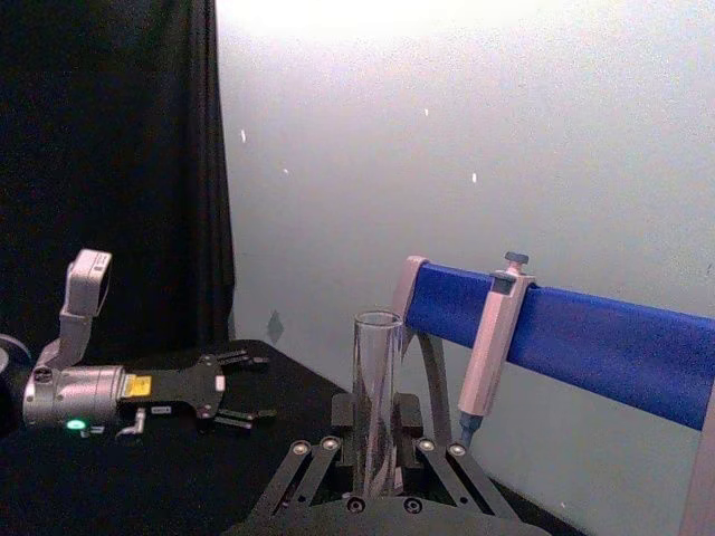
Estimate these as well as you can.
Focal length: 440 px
Which is farther from the spot the photo was taken from, the surface at (596,97) or the surface at (244,407)?
A. the surface at (596,97)
B. the surface at (244,407)
-> B.
Which is farther from the spot the photo was taken from, the surface at (57,125) or the surface at (232,316)?
A. the surface at (232,316)
B. the surface at (57,125)
-> A.
Which is farther from the spot the photo was taken from, the surface at (91,182) or the surface at (598,28)?
A. the surface at (91,182)
B. the surface at (598,28)
-> A.
From where this photo was taken, how far away is the surface at (256,371)?
A. 0.507 m
B. 0.283 m
-> A.
What's the length of the vector from the surface at (57,125) to the surface at (91,182)?
A. 0.067 m
B. 0.214 m
C. 0.120 m
-> C.
